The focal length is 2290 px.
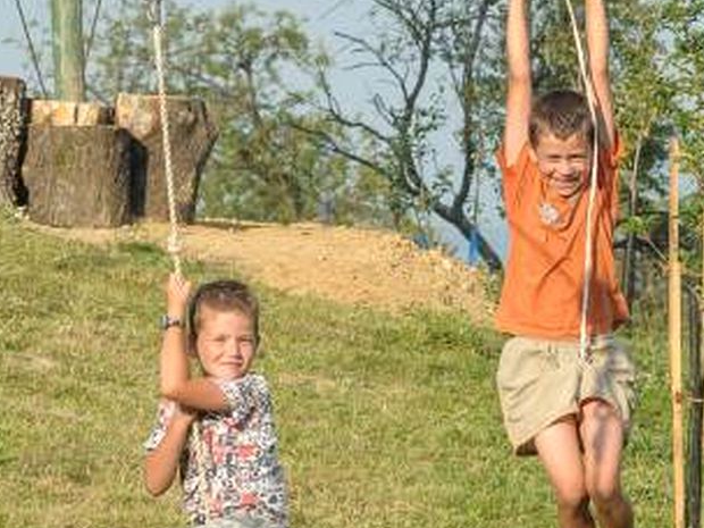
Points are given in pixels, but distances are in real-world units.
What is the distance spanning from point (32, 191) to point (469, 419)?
278 inches

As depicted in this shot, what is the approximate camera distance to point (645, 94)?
526 inches

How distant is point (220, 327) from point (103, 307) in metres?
11.4

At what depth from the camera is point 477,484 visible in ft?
52.2

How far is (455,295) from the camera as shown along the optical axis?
885 inches

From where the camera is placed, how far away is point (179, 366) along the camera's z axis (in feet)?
26.7

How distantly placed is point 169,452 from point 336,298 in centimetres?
1339

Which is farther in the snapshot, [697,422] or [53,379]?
[53,379]

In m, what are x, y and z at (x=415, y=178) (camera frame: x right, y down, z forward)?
(1.00, -1.35, 36.33)

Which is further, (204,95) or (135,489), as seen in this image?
(204,95)

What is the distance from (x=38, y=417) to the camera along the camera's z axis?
1612 centimetres

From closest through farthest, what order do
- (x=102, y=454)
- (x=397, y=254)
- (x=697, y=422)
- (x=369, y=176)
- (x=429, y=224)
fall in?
(x=697, y=422)
(x=102, y=454)
(x=397, y=254)
(x=429, y=224)
(x=369, y=176)

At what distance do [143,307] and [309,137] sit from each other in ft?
67.5

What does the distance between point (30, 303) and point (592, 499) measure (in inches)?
455

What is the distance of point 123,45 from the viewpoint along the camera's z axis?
1740 inches

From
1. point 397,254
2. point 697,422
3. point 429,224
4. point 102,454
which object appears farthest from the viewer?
point 429,224

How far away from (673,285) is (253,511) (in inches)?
307

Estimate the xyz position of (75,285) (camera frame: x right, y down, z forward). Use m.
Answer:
(-2.44, 0.19, 20.33)

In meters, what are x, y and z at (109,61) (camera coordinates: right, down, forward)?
(-4.66, -3.89, 44.31)

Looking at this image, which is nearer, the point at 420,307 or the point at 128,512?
the point at 128,512

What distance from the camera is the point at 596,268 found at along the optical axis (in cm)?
852

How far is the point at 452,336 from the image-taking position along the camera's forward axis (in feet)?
67.1

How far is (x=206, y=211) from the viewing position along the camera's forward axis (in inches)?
1681
